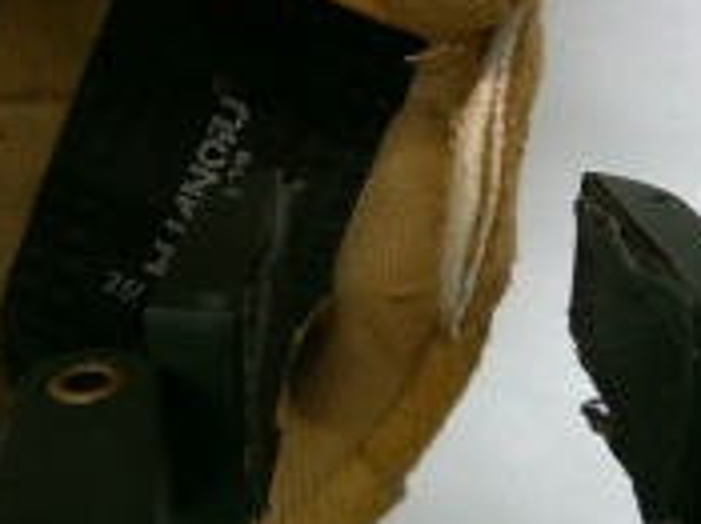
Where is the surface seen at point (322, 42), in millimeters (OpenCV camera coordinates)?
(-6, -47, 181)

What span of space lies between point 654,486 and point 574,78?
0.17m

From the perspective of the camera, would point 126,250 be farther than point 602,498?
No

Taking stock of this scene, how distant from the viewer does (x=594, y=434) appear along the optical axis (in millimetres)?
245

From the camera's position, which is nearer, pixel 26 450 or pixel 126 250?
pixel 26 450

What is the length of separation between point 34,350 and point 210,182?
5.2cm

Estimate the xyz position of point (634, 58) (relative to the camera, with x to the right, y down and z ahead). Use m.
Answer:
(0.075, -0.054, 0.227)

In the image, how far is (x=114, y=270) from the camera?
7.33 inches

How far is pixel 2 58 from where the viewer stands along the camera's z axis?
0.529ft

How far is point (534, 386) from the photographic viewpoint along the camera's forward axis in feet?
0.80

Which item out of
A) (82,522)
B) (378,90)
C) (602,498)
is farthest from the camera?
(602,498)

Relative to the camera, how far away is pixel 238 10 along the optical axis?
0.18 m

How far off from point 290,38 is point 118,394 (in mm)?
126

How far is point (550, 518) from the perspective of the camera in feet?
0.82

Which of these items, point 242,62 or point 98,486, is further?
point 242,62

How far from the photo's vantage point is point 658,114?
0.23m

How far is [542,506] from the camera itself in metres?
0.25

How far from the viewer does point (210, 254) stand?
8.2 cm

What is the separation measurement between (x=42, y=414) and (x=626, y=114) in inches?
7.72

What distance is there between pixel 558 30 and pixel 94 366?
7.30 inches

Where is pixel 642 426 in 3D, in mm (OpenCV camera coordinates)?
(28, 15, 83)

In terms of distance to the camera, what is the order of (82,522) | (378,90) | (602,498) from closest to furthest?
1. (82,522)
2. (378,90)
3. (602,498)

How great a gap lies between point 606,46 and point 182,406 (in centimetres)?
18.6
